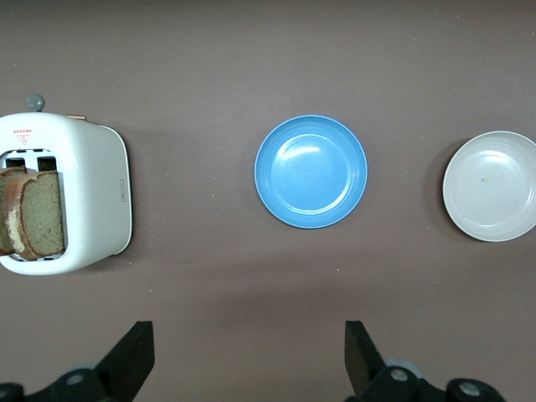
Question: Looking at the picture, what's the actual width of the blue plate at 311,161 (mm)?
Answer: 197

Question: Which is farther away in this picture, the blue plate at 311,161 or the white toaster at 86,152?
Answer: blue plate

